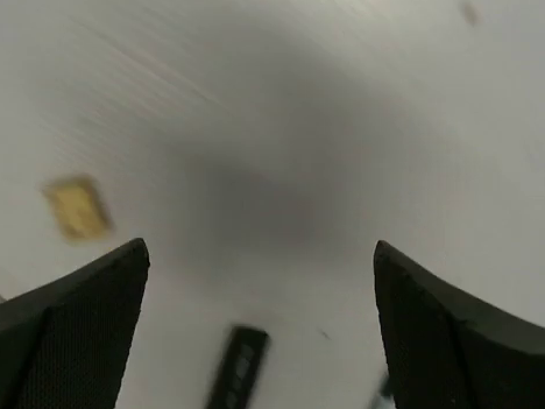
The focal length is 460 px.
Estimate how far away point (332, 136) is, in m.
0.222
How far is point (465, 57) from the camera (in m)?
0.204
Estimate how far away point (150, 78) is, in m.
0.212
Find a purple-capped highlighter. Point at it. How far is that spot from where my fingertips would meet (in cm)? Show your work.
Where the fingertips would meet: pixel (259, 249), depth ~ 14.9 cm
Purple-capped highlighter: pixel (235, 380), depth ~ 27.8 cm
Forward = object depth - fingertip depth = 27.8 - 14.9 = 12.9 cm
Right of the fingertips ~ -2.0 cm
Down from the fingertips ~ 9.5 cm
Straight-line distance = sqrt(forward**2 + right**2 + down**2) = sqrt(12.9**2 + (-2.0)**2 + 9.5**2) = 16.1 cm
